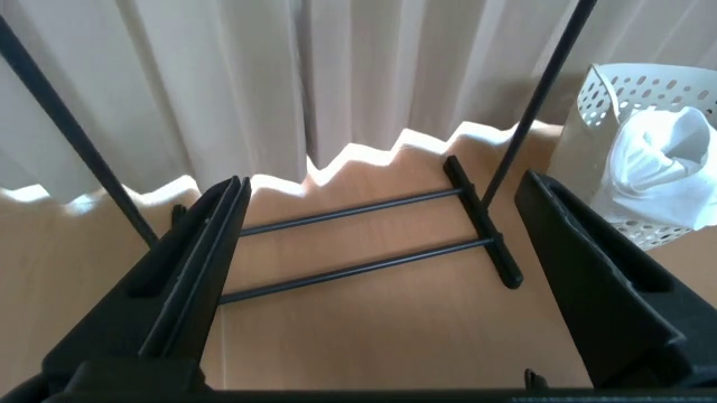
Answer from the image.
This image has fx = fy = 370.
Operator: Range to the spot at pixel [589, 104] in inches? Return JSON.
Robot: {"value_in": 30.8}
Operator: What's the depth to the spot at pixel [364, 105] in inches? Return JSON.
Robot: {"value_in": 37.1}
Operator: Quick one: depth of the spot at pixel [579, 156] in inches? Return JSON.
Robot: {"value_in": 32.0}
